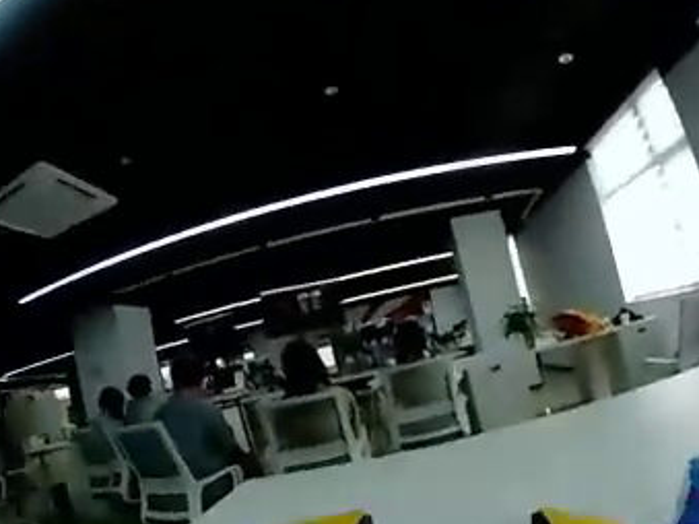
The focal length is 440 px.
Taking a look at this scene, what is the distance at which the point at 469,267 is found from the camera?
5.549 m

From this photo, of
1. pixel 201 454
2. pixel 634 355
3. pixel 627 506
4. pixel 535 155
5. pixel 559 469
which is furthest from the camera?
pixel 535 155

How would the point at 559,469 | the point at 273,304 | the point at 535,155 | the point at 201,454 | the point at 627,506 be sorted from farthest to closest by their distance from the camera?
1. the point at 535,155
2. the point at 273,304
3. the point at 201,454
4. the point at 559,469
5. the point at 627,506

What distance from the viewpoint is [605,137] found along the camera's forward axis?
429.8 centimetres

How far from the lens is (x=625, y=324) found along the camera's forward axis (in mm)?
2820

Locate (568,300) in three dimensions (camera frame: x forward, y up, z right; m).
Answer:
(5.444, -0.495, 2.975)

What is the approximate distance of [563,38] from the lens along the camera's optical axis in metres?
2.892

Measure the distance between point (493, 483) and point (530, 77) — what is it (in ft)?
12.282

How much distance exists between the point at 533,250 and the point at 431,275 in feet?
5.318

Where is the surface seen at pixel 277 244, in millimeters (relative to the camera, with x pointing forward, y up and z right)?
(6161, 255, -1032)

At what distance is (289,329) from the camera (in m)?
3.643

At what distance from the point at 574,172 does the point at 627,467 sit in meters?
5.624

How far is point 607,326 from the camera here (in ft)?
9.558

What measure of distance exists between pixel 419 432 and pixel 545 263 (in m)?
4.177

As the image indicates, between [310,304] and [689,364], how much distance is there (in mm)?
2892

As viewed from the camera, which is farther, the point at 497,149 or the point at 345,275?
the point at 345,275

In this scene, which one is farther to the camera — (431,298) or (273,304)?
(431,298)

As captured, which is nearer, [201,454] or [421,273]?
[201,454]

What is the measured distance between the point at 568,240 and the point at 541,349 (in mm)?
3054

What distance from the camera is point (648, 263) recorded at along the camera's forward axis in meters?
3.698

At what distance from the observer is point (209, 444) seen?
7.291 ft

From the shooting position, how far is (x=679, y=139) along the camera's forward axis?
2882 millimetres

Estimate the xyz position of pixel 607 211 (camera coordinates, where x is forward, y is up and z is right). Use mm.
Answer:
(4501, 671, 2988)
